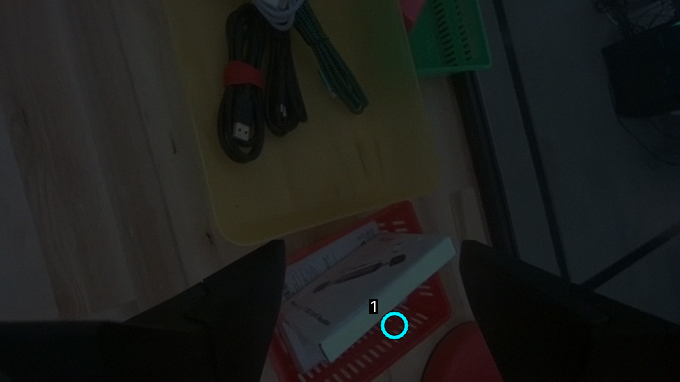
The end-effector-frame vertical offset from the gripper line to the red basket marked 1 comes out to 6.3 inches down.
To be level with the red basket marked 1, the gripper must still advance 5.9 inches.
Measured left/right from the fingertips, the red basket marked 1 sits 1.4 inches right.
